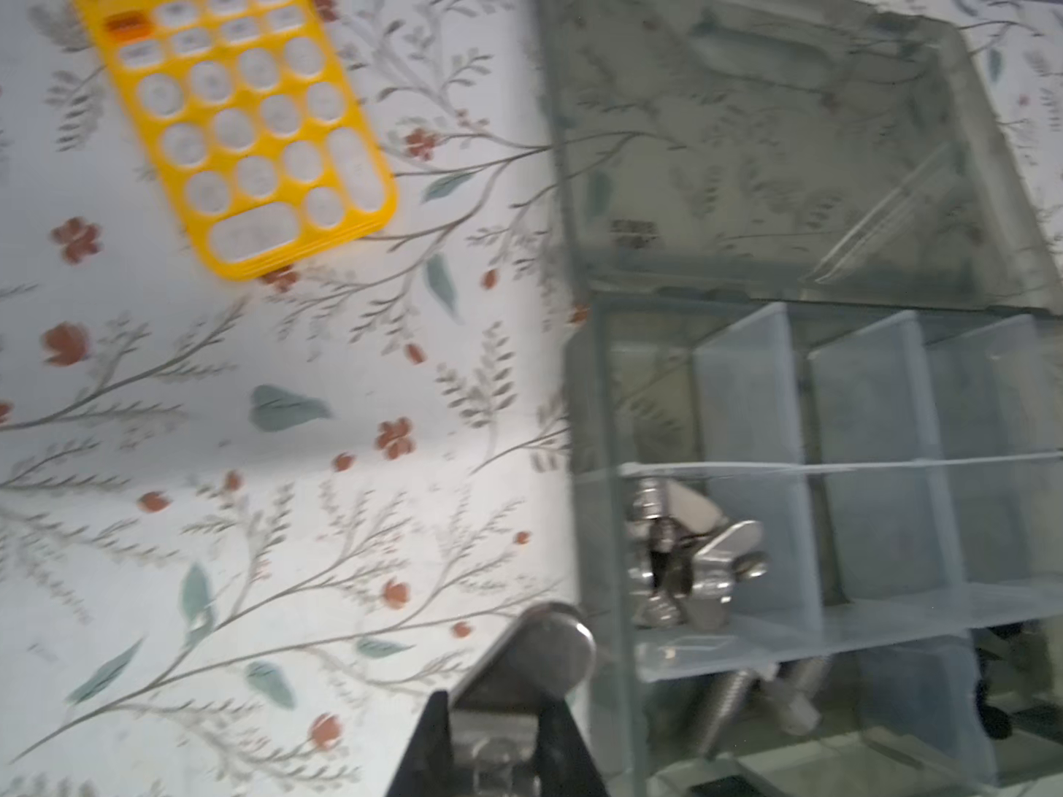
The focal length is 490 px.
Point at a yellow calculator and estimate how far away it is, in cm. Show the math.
Location: (228, 71)
Opposite edges: (148, 152), (338, 61)
Size in pixels = √((338 − 148)² + (152 − 61)²) = 211 px
Physical size ≈ 8.6 cm
Distance from the camera = focal length × physical size ÷ size in pixels = 490 × 8.6 ÷ 211 = 20.0 cm
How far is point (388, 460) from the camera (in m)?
0.21
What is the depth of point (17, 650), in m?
0.17
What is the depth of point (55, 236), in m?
0.19
